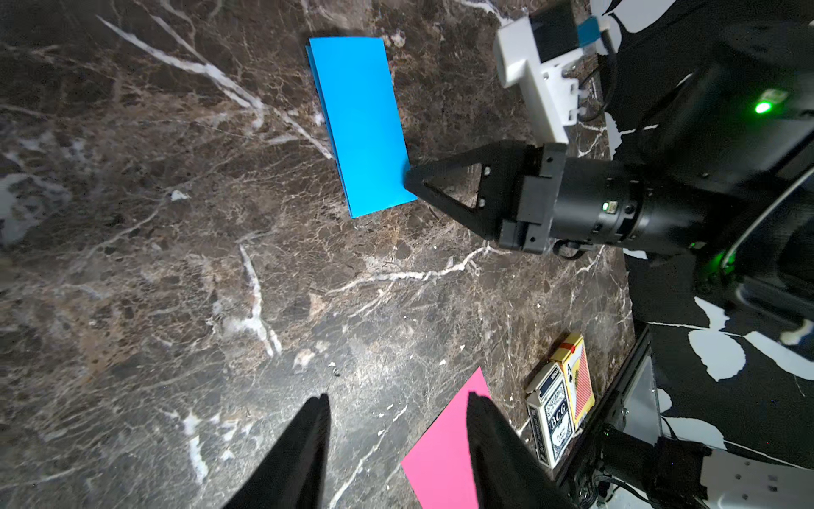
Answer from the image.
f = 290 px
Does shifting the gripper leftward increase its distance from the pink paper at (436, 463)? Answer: yes
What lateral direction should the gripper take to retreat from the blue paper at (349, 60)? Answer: right
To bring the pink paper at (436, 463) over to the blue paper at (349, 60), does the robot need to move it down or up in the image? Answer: up
